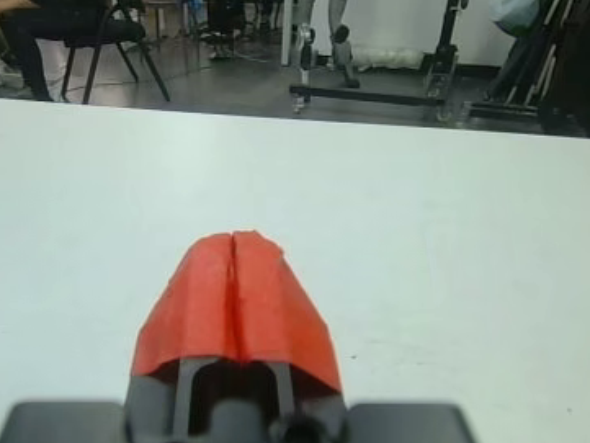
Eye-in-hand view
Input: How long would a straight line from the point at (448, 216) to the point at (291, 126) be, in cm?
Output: It's about 25.4cm.
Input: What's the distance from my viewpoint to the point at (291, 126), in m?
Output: About 0.628m from the camera.
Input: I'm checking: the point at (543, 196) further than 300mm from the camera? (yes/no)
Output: yes
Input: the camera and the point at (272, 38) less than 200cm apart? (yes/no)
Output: no
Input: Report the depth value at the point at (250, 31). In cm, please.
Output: The point at (250, 31) sits about 434.5cm away.
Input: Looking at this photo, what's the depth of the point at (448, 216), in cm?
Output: Estimated at 44.7cm.
